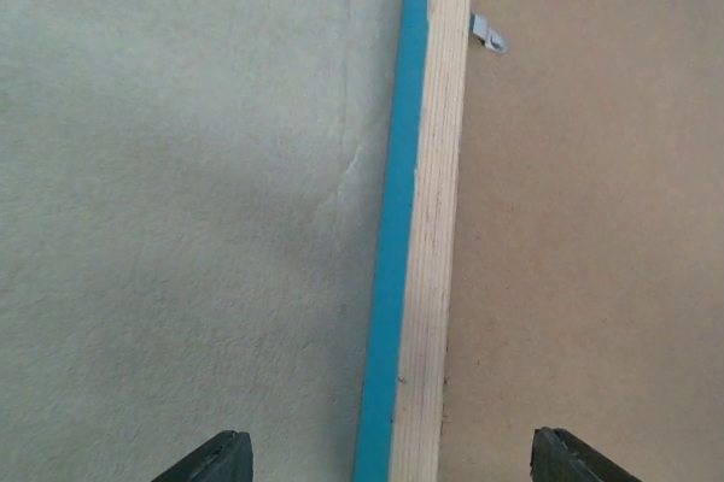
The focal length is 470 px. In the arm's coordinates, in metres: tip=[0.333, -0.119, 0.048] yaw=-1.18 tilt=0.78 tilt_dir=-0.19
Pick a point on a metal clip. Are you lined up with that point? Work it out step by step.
Metal clip: at (494, 39)
Spot straight below the gripper: (330, 439)
Offset right in the image ~ 0.050 m
Offset up in the image ~ 0.127 m
Image right, in the arm's axes = (cos(yaw), sin(yaw)) = (cos(-1.18), sin(-1.18)) = (0.381, -0.925)
Image up, in the arm's axes = (-sin(yaw), cos(yaw)) = (0.925, 0.381)
Move = offset right * image right + offset up * image up = 0.050 * (0.381, -0.925) + 0.127 * (0.925, 0.381) = (0.137, 0.002) m
New position = tip + move = (0.333, -0.119) + (0.137, 0.002) = (0.470, -0.117) m
Distance to move = sqrt(0.137**2 + 0.002**2) = 0.137 m
Lined up (within 0.02 m)? 0.137 >= 0.02, so no
